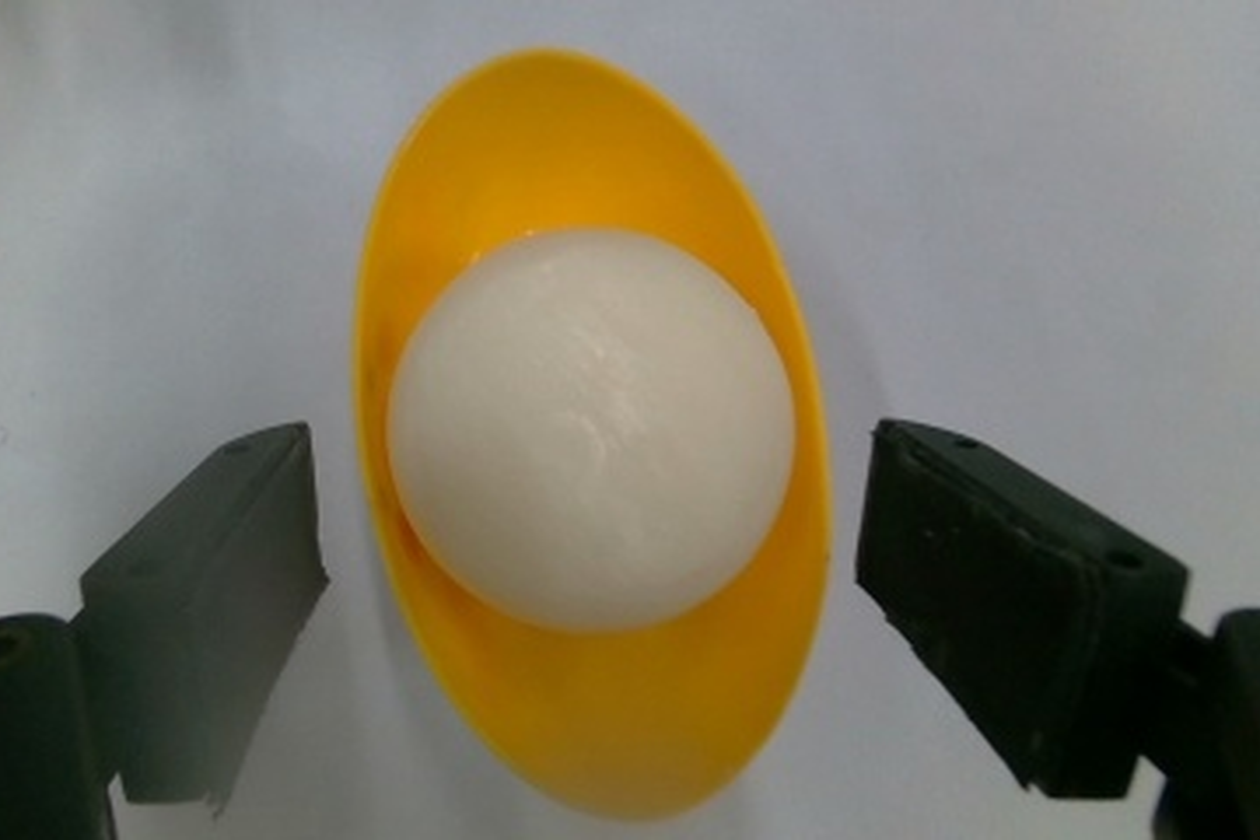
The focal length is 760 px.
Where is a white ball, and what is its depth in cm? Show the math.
Location: (589, 425)
Endpoints: (390, 430), (792, 430)
Size in the image = 792 - 390 = 402 px
Actual size ≈ 6.0 cm
Depth = focal length · actual size / size in the image = 760 · 6.0 / 402 = 11.3 cm
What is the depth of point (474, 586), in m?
0.115
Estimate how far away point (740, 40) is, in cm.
19.3
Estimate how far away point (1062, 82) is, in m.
0.188
